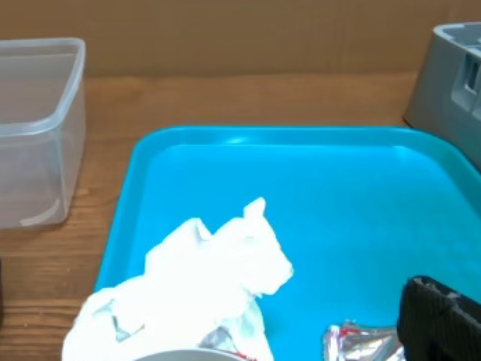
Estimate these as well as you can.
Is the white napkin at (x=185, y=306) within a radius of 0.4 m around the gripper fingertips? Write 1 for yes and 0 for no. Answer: 1
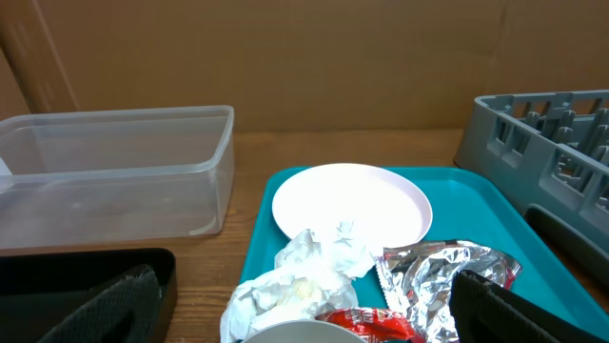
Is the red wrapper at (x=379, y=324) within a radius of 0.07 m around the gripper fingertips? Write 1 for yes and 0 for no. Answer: 0
